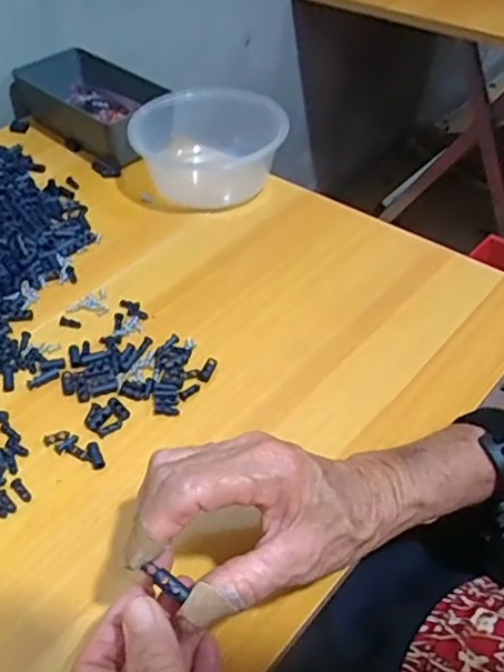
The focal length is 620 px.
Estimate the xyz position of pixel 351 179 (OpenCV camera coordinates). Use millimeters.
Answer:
(242, -379, 1588)

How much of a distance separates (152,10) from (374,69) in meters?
0.570

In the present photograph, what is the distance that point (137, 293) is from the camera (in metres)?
0.508

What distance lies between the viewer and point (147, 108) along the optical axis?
0.618m

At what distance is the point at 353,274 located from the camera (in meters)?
0.529

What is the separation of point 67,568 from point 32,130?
1.739ft

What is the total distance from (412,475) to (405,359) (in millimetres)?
147

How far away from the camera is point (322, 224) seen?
1.897 ft

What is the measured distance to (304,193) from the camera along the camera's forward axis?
2.011ft

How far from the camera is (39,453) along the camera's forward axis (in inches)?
15.65

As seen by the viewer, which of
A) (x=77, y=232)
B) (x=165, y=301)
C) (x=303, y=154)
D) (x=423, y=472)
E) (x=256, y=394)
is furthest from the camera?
(x=303, y=154)

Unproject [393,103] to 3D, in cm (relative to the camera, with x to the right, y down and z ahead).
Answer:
(29.7, -48.5, 138.9)

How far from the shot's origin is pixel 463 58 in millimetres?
1280

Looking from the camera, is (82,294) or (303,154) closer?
(82,294)

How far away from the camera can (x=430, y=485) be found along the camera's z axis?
12.72 inches

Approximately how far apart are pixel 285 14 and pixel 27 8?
488 millimetres

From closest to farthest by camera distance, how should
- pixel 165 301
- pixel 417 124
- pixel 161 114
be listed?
1. pixel 165 301
2. pixel 161 114
3. pixel 417 124

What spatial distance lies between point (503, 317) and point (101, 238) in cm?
34.5

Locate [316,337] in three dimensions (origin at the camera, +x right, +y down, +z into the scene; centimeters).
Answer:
(4.9, 0.2, 47.7)

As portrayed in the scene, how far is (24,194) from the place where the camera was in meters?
0.608

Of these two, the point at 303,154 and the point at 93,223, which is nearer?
the point at 93,223

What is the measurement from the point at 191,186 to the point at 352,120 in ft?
2.991
